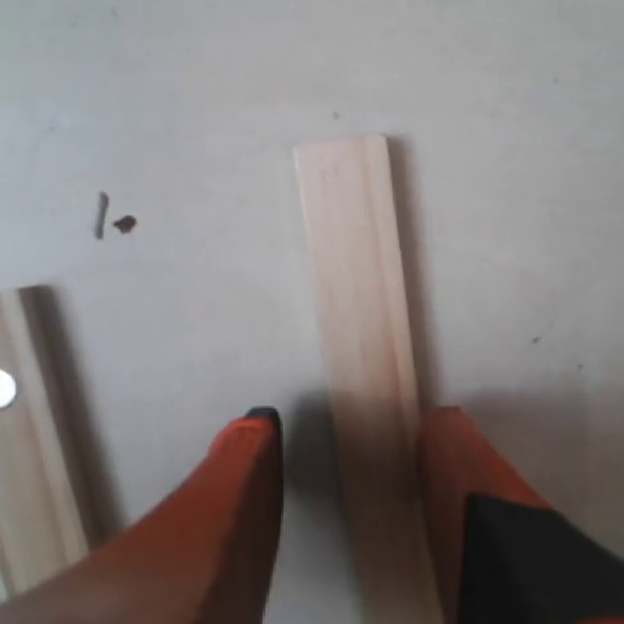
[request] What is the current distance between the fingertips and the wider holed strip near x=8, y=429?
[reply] Around 6.6 cm, I'd say.
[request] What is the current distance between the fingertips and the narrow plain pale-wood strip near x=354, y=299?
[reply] Around 2.9 cm, I'd say.
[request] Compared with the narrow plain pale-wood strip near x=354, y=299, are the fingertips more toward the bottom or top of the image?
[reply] The fingertips are nearer the bottom of the image than the narrow plain pale-wood strip near x=354, y=299.
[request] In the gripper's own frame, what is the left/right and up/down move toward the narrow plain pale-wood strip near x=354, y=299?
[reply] It's 0.1 cm left and 2.5 cm up in the gripper's frame.
